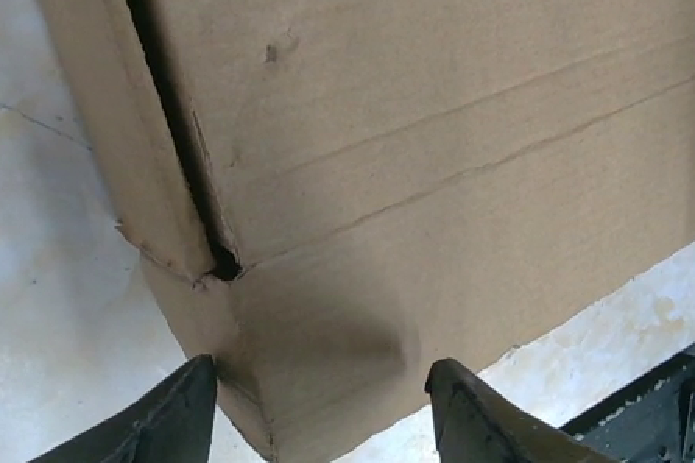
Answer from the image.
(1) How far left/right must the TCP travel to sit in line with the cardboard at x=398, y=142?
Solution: Right 14 millimetres.
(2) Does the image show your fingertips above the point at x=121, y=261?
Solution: No.
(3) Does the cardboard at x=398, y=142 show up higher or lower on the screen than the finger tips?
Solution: Higher.
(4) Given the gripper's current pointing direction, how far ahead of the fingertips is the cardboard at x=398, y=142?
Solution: 32 millimetres.
